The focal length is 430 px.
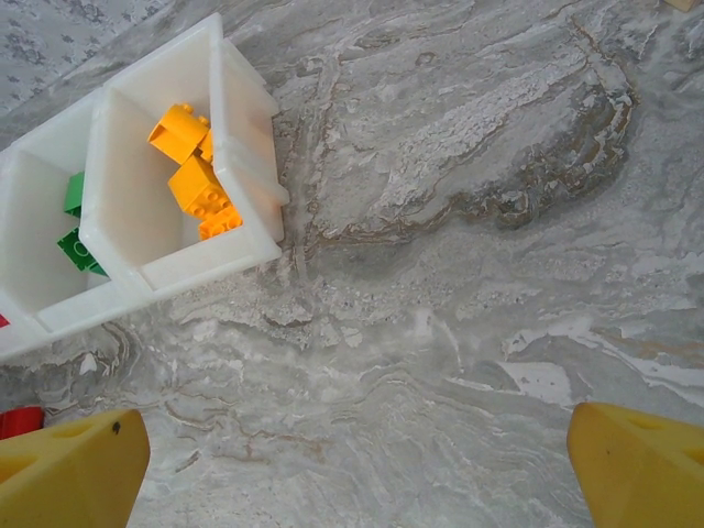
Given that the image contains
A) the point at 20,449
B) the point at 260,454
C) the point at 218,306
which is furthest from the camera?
the point at 218,306

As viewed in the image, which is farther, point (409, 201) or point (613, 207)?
point (409, 201)

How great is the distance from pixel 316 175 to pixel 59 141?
245 millimetres

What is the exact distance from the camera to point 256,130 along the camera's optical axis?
322mm

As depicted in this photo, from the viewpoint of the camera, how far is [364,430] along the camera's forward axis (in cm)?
25.0

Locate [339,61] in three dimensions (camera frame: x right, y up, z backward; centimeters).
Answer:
(-1.2, 16.8, -35.2)

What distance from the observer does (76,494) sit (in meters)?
0.072

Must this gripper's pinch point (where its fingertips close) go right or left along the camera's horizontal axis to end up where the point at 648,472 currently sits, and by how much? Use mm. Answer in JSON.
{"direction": "right", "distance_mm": 47}

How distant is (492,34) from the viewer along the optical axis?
295 mm

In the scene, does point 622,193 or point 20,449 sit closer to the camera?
point 20,449

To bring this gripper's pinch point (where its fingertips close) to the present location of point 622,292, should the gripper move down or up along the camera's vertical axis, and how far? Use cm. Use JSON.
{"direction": "up", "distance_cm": 2.2}

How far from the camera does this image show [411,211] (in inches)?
11.04

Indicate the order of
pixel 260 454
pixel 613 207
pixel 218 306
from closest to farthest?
1. pixel 613 207
2. pixel 260 454
3. pixel 218 306

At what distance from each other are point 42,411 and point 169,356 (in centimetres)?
15.1

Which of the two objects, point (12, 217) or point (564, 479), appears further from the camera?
point (12, 217)

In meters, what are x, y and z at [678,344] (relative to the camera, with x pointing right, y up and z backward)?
(0.151, -0.037, -0.198)

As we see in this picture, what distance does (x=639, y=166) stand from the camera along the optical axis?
229mm

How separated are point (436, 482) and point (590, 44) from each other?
273 mm

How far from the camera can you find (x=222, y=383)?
1.000 feet

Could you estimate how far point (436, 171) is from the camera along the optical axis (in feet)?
0.925

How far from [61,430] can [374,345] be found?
0.196 m

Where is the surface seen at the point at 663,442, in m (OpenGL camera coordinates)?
(0.051, -0.030, -0.071)

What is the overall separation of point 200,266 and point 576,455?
0.847 feet

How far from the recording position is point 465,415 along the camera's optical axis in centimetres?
22.9

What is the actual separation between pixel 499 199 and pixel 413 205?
0.055 m

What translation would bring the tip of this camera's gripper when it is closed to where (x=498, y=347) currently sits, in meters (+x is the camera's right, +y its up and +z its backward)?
(0.078, -0.009, -0.139)

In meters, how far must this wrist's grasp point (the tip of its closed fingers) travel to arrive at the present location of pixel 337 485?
0.180
